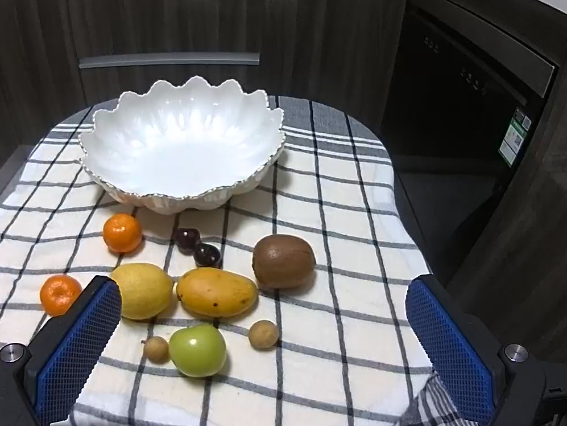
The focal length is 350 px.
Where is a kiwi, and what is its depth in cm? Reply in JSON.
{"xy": [283, 262], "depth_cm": 32.9}
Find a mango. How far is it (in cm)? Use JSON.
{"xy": [217, 291], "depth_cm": 31.0}
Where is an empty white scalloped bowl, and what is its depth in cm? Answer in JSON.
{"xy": [257, 119], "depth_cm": 52.9}
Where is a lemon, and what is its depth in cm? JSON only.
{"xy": [142, 289], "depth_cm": 28.9}
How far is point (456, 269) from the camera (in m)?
0.614
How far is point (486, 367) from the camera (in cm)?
6.0
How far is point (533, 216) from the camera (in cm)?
39.1
